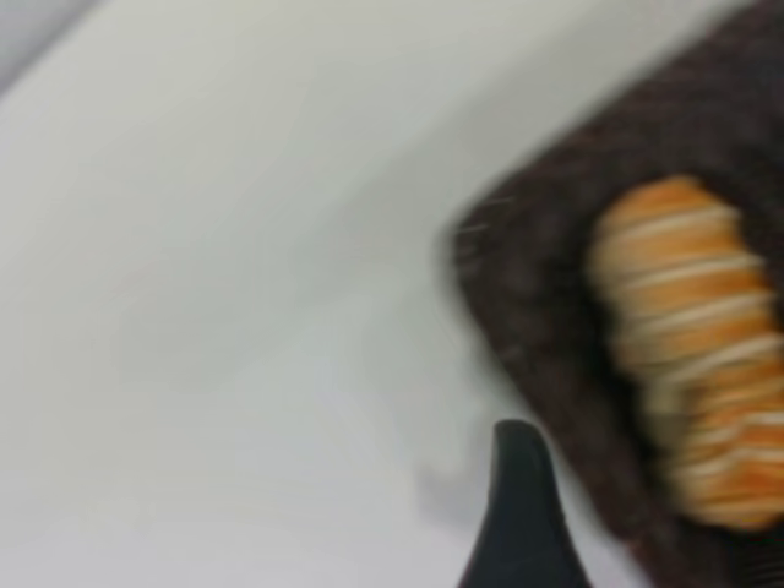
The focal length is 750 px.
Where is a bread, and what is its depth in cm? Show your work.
Location: (693, 354)
Endpoints: (651, 183), (751, 530)
Apparent span = √((751 − 651)² + (530 − 183)²) = 361 px
True span ≈ 14.7 cm
Distance from the camera = focal length × true span ÷ apparent span = 750 × 14.7 ÷ 361 = 30.5 cm
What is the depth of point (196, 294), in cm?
42.5
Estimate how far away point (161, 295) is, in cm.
43.0
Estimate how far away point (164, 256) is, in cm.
43.2
